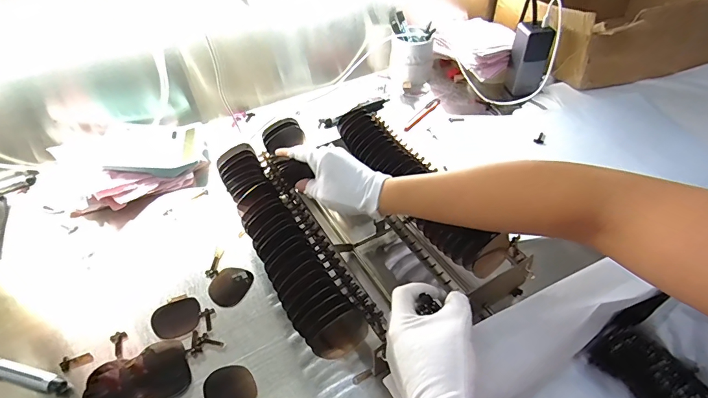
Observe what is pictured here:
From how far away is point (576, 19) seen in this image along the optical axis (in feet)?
2.383

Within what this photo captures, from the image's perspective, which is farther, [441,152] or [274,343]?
[441,152]

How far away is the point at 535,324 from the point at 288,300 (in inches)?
9.75

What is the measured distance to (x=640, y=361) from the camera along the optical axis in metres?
0.464

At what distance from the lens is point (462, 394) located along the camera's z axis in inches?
11.12

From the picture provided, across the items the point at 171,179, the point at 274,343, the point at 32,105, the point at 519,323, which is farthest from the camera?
the point at 32,105

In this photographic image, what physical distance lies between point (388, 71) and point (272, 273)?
594mm

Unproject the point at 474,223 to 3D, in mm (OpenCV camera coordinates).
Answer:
(117, 24, 391)

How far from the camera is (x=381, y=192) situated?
1.388ft

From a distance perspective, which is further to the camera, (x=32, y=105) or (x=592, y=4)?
(x=592, y=4)

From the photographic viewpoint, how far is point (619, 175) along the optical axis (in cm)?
31.8

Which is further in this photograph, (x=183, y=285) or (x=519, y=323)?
(x=183, y=285)

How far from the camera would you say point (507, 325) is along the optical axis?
0.392 meters

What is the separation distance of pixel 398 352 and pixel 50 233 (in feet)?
1.762

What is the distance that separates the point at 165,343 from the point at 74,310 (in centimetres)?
13.4

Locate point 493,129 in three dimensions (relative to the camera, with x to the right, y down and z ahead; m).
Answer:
(0.255, -0.126, 0.732)

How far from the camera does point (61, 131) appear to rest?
69.2 centimetres

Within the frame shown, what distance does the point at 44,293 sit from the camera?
19.80 inches

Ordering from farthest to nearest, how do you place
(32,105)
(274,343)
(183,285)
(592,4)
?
(592,4) → (32,105) → (183,285) → (274,343)

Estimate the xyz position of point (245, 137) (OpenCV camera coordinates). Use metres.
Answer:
(-0.206, -0.117, 0.761)

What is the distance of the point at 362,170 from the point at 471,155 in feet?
1.080

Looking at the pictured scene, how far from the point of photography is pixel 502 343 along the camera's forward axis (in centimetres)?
38.9

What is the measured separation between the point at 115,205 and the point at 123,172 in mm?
55
